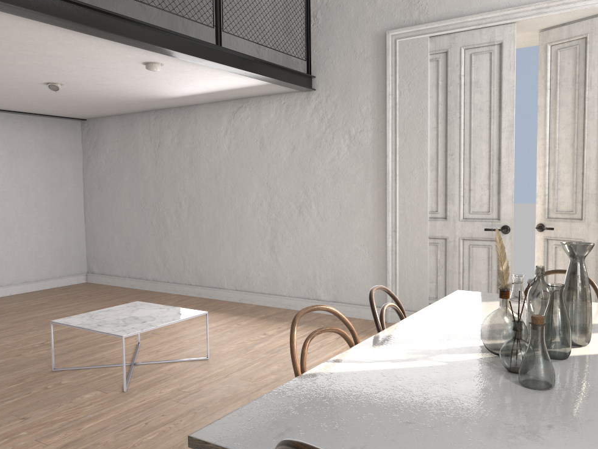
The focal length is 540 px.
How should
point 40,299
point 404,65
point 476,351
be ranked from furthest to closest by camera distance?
point 40,299
point 404,65
point 476,351

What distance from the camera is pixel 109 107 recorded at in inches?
275

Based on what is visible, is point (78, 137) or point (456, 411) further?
point (78, 137)

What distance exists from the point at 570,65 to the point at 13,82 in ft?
17.2

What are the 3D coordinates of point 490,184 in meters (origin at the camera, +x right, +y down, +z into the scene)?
(1.76, -0.37, 4.99)

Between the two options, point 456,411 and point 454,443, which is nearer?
point 454,443

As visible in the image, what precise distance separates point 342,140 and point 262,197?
1.24m

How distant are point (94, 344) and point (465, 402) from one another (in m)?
4.16

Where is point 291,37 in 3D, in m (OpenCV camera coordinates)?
(-0.08, -2.08, 6.03)

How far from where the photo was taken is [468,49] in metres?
5.03

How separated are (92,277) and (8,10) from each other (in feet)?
18.5

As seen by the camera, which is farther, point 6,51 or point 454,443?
point 6,51

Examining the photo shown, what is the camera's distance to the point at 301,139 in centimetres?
604

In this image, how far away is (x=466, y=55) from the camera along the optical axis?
5.04 m

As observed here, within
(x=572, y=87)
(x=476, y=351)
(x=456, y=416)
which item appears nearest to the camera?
(x=456, y=416)

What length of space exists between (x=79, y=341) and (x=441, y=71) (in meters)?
4.25

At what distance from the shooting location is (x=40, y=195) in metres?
7.66

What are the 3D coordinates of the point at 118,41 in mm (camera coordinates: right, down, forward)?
(-1285, -1304, 3853)

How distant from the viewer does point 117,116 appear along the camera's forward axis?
771cm

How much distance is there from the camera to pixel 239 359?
14.5ft

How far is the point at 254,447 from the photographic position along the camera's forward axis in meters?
1.26

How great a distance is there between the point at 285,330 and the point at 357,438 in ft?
13.3

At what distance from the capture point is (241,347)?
475 centimetres
